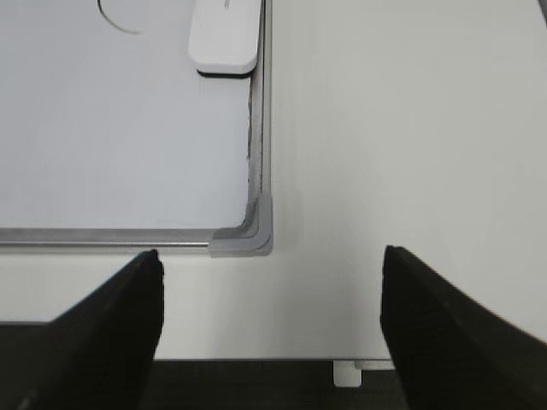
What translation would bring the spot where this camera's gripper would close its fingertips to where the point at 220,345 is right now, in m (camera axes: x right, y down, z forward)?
(-0.038, 0.085, 0.178)

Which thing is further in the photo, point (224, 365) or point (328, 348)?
point (224, 365)

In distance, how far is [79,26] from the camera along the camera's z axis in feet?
1.361

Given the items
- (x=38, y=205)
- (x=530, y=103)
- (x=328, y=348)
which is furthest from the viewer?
(x=530, y=103)

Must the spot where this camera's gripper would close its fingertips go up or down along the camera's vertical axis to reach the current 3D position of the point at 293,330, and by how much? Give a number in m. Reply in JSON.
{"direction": "down", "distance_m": 0.076}

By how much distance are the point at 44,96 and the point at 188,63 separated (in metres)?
0.131

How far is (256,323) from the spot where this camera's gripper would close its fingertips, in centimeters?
19.8

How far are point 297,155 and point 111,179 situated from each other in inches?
6.16

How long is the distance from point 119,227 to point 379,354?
0.215 metres

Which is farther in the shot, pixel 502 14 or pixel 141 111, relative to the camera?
pixel 502 14

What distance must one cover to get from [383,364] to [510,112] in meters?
0.252

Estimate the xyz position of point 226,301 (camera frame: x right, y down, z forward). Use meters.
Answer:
(-0.037, 0.083, 0.312)

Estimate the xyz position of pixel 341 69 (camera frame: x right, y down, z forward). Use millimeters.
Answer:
(63, -115, 403)

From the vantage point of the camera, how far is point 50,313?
12.07 inches

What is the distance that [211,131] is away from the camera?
0.363 m

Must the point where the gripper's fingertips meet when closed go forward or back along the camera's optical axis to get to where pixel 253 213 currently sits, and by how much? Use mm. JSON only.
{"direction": "forward", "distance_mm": 206}

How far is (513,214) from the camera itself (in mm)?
341

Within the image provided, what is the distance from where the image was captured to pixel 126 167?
35.0cm

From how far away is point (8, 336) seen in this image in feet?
0.981

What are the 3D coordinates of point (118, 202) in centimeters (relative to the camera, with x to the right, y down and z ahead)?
(-12.6, 1.0, 33.7)

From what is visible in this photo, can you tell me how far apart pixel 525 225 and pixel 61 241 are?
1.181 ft

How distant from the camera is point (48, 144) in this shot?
1.178 ft

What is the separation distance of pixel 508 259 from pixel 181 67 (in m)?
0.322

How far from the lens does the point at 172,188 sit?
1.120 ft

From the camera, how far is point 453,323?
0.081 metres

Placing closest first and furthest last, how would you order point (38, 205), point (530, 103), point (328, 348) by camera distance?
point (328, 348)
point (38, 205)
point (530, 103)
